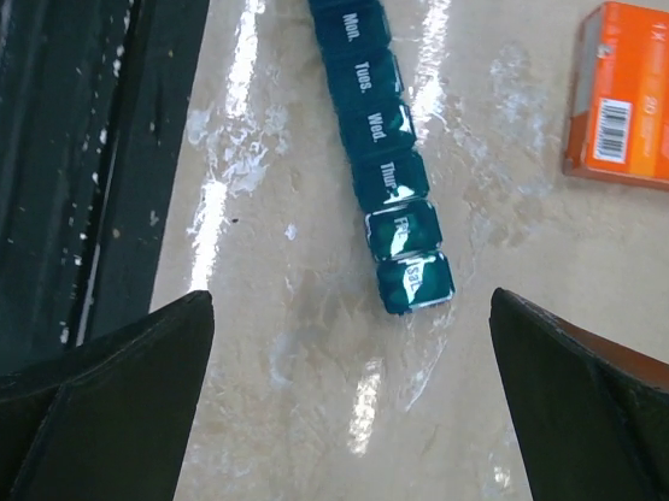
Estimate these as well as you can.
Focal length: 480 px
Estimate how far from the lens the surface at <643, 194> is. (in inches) 11.2
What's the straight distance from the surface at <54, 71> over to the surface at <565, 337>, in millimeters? 290
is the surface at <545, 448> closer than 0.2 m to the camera yes
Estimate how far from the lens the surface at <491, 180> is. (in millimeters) 282
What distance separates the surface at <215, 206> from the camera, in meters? 0.276
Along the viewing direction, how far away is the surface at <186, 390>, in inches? 5.0
